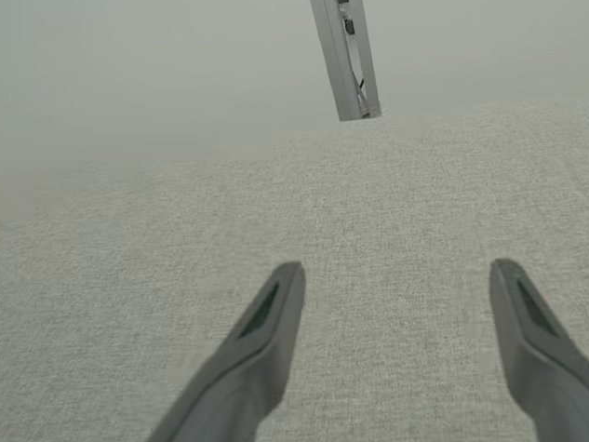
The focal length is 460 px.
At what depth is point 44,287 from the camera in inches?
11.62

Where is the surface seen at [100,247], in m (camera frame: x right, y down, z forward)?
(-0.117, 0.016, 0.311)

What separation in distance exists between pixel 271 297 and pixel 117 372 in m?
0.15

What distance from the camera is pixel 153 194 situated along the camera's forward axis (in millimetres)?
354

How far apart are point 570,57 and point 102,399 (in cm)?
62.5

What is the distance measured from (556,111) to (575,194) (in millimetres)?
125

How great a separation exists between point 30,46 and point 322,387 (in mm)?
683

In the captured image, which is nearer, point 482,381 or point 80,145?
point 482,381

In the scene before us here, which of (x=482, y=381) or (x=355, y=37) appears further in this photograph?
(x=355, y=37)

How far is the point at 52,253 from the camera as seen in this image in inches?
12.76

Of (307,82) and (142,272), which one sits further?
(307,82)

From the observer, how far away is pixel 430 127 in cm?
34.8

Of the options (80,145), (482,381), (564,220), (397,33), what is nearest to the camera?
(482,381)

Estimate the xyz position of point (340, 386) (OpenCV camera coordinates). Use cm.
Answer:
(1.8, 6.5, 18.4)

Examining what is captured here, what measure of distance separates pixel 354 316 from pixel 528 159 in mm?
162

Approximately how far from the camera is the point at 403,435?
16.2cm

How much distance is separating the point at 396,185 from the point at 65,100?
23.90 inches

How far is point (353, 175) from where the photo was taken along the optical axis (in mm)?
307

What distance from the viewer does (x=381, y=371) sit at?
183mm

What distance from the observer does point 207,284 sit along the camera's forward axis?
25.2 centimetres

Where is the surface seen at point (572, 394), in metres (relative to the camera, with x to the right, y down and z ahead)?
(0.043, 0.027, 0.066)

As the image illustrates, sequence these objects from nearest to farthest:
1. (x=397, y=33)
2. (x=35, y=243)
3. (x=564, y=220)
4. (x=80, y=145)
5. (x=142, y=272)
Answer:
(x=564, y=220) → (x=142, y=272) → (x=35, y=243) → (x=397, y=33) → (x=80, y=145)

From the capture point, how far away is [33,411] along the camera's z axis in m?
0.22
